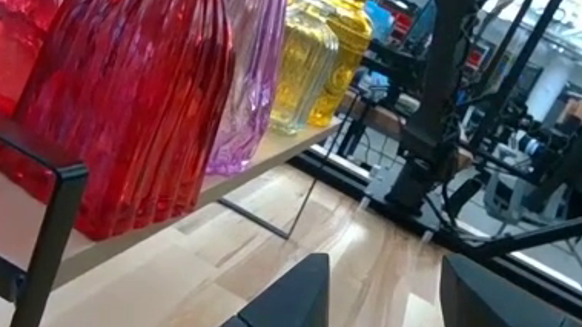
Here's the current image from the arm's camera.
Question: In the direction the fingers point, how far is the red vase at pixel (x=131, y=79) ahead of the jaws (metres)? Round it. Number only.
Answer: 0.06

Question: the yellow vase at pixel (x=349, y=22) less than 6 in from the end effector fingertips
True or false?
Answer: False.

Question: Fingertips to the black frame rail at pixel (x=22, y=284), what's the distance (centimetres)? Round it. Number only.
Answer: 10

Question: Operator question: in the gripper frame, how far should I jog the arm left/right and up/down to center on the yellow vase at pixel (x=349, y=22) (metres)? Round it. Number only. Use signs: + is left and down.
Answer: +0.01, -0.05

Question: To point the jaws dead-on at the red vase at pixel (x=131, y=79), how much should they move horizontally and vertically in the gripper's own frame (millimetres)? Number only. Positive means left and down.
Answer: +78, -35

